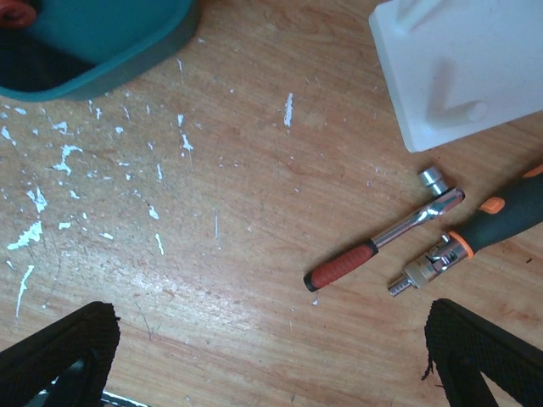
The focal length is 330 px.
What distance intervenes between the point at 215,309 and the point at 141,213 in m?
0.106

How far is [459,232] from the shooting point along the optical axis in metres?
0.275

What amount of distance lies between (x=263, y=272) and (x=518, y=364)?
0.238m

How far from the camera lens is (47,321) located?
289 millimetres

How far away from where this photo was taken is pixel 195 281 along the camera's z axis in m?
0.289

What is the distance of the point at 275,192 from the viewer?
0.929 ft

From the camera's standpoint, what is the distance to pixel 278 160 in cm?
28.0

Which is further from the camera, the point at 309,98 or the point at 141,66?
the point at 309,98

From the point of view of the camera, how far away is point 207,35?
0.875 ft

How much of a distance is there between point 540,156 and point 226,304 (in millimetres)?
307

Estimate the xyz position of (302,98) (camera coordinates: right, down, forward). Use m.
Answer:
(0.028, -0.086, 0.275)

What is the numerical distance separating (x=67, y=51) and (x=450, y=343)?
0.315 metres

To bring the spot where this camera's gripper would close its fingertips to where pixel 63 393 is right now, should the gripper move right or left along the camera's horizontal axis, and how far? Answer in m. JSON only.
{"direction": "left", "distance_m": 0.051}

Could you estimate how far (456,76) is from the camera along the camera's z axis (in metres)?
0.262

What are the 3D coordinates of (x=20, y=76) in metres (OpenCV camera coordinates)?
(-0.185, -0.094, 0.244)

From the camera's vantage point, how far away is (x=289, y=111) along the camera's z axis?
0.276 meters

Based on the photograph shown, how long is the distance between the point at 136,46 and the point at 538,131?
331 mm

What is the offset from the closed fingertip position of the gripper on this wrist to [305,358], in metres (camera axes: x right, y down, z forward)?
(0.032, 0.110, 0.205)

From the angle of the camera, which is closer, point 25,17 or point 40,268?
point 25,17

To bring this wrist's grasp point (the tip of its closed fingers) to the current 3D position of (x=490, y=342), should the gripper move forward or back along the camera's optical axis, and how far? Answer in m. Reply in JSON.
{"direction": "back", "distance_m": 0.028}

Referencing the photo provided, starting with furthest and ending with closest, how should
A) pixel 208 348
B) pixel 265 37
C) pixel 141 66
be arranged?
pixel 208 348 → pixel 265 37 → pixel 141 66

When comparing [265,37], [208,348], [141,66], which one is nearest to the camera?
[141,66]

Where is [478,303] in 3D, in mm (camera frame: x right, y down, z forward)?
(193, 93, 300)

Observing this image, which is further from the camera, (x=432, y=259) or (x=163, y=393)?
(x=163, y=393)

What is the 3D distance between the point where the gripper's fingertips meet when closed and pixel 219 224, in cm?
19.4

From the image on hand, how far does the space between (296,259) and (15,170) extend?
9.83 inches

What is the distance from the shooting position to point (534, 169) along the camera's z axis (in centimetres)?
27.3
